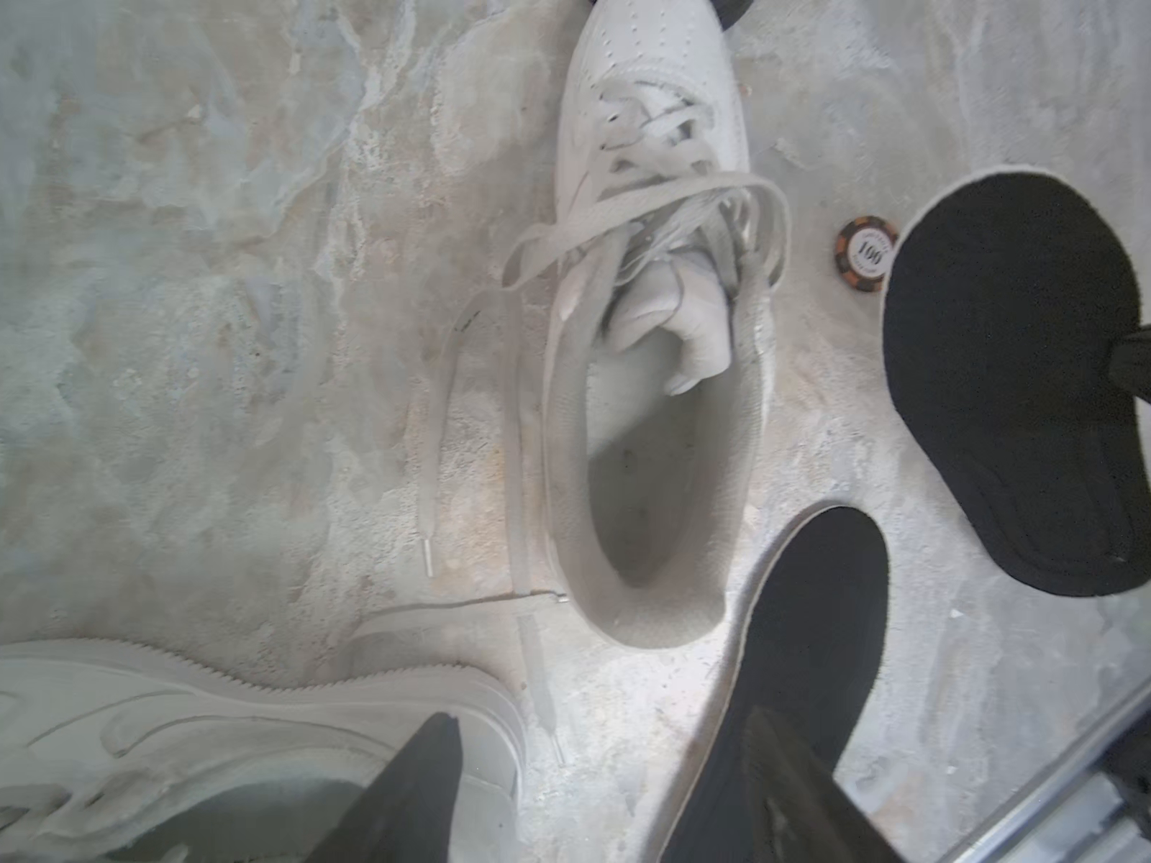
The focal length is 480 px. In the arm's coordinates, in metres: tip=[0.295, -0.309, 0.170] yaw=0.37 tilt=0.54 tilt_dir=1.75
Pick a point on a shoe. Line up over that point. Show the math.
Shoe: at (267, 765)
Spot straight below the gripper: (571, 578)
Offset right in the picture ≈ -0.101 m
Offset up in the picture ≈ -0.039 m
Picture right, in the arm's axes = (cos(yaw), sin(yaw)) = (cos(0.37), sin(0.37)) = (0.932, 0.362)
Picture up, in the arm's axes = (-sin(yaw), cos(yaw)) = (-0.362, 0.932)
Move = offset right × picture right + offset up × picture up = -0.101 × (0.932, 0.362) + (-0.039) × (-0.362, 0.932) = (-0.080, -0.073) m
New position = tip + move = (0.295, -0.309) + (-0.080, -0.073) = (0.215, -0.382) m
Length of the move = √((-0.080)² + (-0.073)²) = 0.108 m
Already lined up (within 0.02 m)? 0.108 ≥ 0.02, so no
